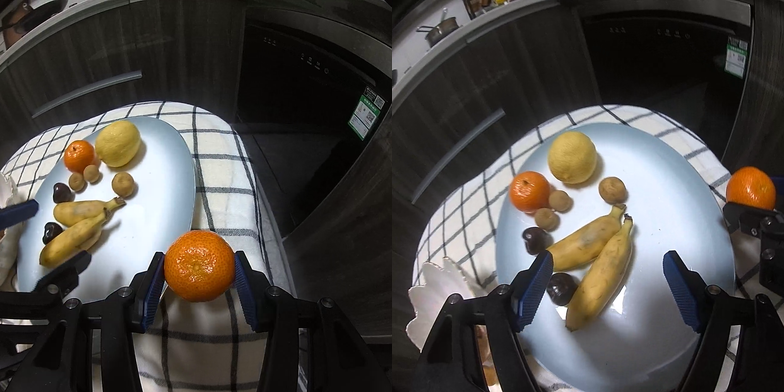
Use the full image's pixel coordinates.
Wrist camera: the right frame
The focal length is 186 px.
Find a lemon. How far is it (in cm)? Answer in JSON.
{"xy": [572, 156], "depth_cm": 17.7}
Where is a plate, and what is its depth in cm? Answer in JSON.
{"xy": [669, 211], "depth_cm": 17.7}
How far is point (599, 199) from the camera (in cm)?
20.2
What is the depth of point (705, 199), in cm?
15.8
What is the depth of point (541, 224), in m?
0.18
